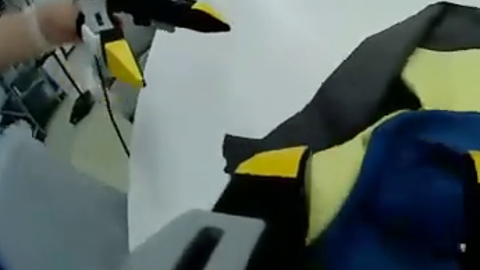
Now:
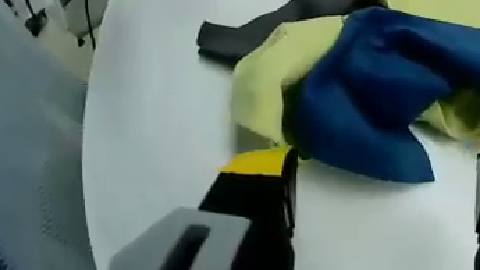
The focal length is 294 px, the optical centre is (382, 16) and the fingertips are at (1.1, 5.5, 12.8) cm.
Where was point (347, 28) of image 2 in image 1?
[370, 152]
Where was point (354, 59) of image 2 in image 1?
[384, 192]
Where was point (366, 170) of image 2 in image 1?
out of view
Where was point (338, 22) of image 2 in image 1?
[359, 149]
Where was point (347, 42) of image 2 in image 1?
[372, 173]
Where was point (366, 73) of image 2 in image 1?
[402, 206]
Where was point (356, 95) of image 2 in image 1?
[392, 234]
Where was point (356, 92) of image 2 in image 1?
[391, 232]
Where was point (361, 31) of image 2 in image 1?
[388, 151]
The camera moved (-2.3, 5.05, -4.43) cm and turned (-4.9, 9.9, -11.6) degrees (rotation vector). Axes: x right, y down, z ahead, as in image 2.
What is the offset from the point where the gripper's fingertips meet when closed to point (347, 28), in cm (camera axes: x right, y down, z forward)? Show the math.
Match in image 1: (370, 152)
Lens distortion: too large to triangulate
Depth by eye ~ 19.7 cm
Right of the camera = (x - centre x) * depth / focal length = (347 - 382) * 19.7 / 294 = -2.3 cm
Down from the camera = (y - centre y) * depth / focal length = (28 - 16) * 19.7 / 294 = 0.8 cm
From the fingertips = (right, down, depth) - fingertips = (-2.3, 0.8, 19.7) - (1.1, 5.5, 12.8) = (-3.4, -4.7, 6.9) cm
Between the fingers? no
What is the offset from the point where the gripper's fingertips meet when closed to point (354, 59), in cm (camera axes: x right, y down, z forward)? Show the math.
Match in image 1: (384, 192)
Lens distortion: too large to triangulate
Depth by eye ~ 18.5 cm
Right of the camera = (x - centre x) * depth / focal length = (354 - 382) * 18.5 / 294 = -1.8 cm
Down from the camera = (y - centre y) * depth / focal length = (59 - 16) * 18.5 / 294 = 2.7 cm
From the fingertips = (right, down, depth) - fingertips = (-1.8, 2.7, 18.5) - (1.1, 5.5, 12.8) = (-2.9, -2.8, 5.7) cm
Between the fingers? no
